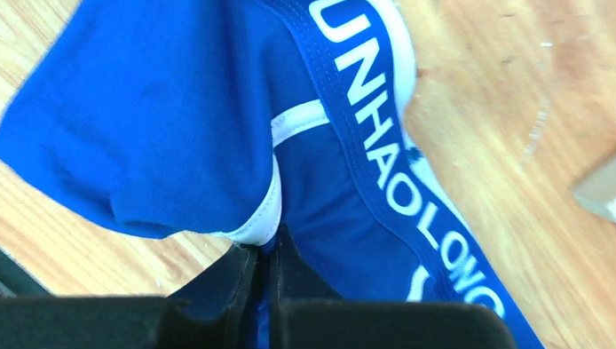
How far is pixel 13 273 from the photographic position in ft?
0.639

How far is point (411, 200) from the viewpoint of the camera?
0.523 ft

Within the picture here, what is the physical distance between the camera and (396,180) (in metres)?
0.156

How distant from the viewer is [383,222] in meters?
0.154

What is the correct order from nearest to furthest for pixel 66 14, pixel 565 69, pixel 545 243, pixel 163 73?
pixel 163 73 < pixel 66 14 < pixel 565 69 < pixel 545 243

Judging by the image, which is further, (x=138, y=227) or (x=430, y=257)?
(x=430, y=257)

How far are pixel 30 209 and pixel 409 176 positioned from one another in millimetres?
176

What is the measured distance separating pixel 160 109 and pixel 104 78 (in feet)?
0.118

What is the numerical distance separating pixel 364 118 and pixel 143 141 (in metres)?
0.080

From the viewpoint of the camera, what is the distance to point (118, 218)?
135 millimetres

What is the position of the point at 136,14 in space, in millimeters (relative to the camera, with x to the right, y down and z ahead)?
(-63, -58, 136)

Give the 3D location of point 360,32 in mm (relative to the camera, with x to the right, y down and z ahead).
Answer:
(18, -48, 132)

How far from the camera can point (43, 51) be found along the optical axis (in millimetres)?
157

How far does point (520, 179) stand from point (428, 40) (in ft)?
0.262

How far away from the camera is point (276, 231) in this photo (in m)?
0.132

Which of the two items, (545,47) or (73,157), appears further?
(545,47)

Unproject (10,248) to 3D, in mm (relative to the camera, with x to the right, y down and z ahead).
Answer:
(-147, 36, 177)

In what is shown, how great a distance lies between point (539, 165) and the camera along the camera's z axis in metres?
0.185

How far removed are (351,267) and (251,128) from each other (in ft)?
0.223

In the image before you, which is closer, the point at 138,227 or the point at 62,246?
the point at 138,227

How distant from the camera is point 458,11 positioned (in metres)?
0.166

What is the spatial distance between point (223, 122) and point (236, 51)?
0.081ft

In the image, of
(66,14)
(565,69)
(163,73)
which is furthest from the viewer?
(565,69)
